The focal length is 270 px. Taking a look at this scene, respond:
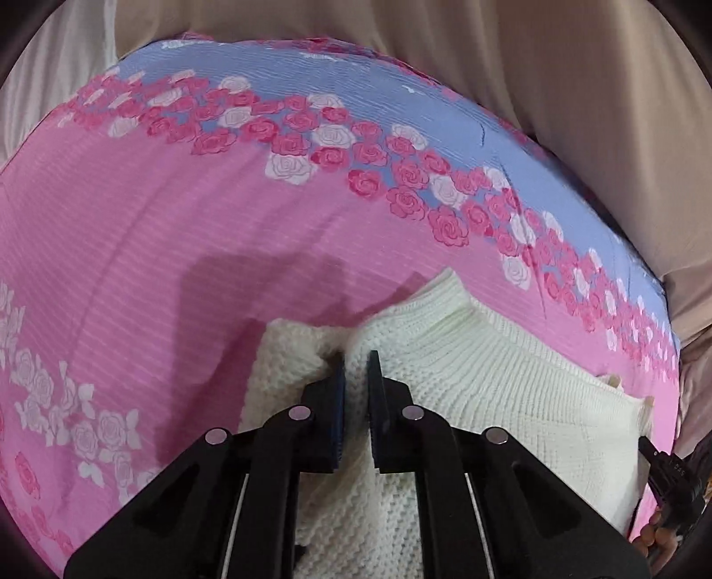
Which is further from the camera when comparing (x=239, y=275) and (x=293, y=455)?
(x=239, y=275)

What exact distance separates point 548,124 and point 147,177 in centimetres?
54.7

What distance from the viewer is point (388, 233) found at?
0.187m

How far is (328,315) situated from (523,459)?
0.122 metres

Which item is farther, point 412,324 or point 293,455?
point 412,324

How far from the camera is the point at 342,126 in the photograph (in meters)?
0.222

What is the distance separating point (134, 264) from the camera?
130mm

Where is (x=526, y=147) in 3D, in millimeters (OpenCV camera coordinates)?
(289, -242, 346)

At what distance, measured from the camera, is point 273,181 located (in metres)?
0.179

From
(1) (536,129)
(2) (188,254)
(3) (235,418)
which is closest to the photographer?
(3) (235,418)

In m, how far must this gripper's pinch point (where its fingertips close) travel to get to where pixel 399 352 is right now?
0.026

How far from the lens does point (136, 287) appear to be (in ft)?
0.414

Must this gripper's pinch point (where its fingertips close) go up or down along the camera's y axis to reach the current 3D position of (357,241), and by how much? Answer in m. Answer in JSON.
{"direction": "up", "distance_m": 0.067}

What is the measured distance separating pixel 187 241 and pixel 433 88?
0.410 meters

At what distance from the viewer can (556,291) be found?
0.218 m

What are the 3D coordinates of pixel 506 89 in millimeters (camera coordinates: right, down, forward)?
(247, -330, 304)

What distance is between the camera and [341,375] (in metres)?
0.104

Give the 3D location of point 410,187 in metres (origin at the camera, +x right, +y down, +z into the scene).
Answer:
(0.045, -0.085, 0.210)

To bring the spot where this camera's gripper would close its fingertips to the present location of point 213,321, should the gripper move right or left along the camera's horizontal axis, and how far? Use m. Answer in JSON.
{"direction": "left", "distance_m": 0.077}

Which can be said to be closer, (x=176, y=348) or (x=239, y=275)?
(x=176, y=348)

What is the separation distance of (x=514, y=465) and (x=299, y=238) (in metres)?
0.160

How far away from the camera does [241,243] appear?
156 millimetres

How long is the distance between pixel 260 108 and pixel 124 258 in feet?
0.606

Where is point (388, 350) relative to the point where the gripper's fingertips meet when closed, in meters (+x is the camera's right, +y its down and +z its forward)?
(0.017, -0.005, 0.005)

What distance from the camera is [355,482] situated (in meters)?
0.093

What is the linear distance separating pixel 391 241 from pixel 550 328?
166mm

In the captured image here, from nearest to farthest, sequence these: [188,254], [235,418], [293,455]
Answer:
1. [293,455]
2. [235,418]
3. [188,254]
